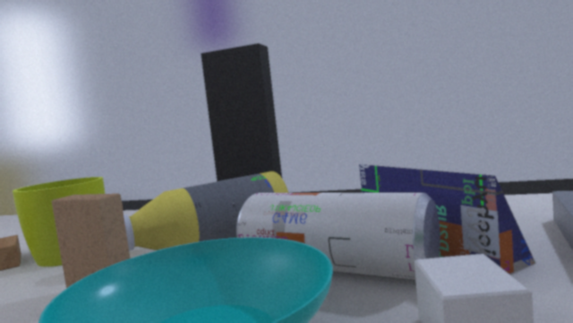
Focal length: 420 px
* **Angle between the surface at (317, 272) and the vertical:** 33 degrees
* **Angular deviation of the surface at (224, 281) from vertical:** 51 degrees
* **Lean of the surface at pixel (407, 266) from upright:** 25 degrees
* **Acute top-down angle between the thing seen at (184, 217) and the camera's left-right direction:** 32 degrees
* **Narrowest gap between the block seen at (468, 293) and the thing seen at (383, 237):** 1 inch
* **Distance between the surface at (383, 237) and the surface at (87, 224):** 8 inches
